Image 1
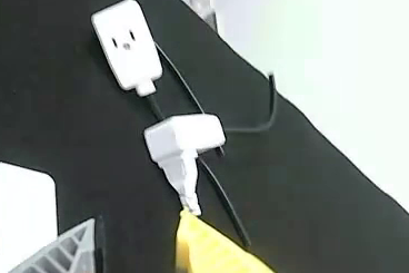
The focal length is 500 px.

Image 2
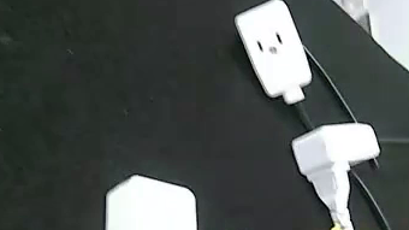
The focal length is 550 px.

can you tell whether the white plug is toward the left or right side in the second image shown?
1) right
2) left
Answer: 1
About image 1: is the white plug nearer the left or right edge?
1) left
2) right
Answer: 1
